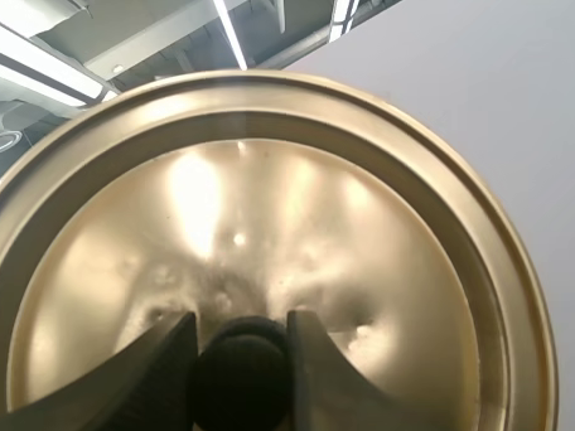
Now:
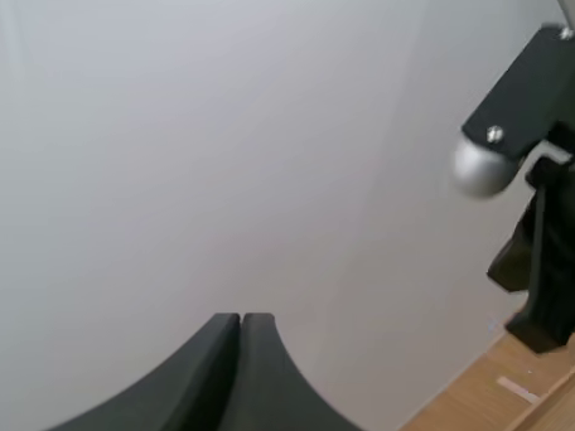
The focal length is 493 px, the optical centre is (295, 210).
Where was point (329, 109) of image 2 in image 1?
out of view
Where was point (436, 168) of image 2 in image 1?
out of view
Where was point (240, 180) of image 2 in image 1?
out of view
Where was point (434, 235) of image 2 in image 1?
out of view
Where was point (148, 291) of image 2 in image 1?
out of view
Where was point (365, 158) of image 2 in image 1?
out of view
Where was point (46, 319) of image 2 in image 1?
out of view
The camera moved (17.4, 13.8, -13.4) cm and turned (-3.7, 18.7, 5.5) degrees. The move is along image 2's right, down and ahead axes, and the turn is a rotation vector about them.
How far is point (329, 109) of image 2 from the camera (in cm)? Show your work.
In image 1: out of view, so can't triangulate
Estimated depth ≈ 62.8 cm
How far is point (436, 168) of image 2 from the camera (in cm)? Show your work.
In image 1: out of view, so can't triangulate
Estimated depth ≈ 69.0 cm
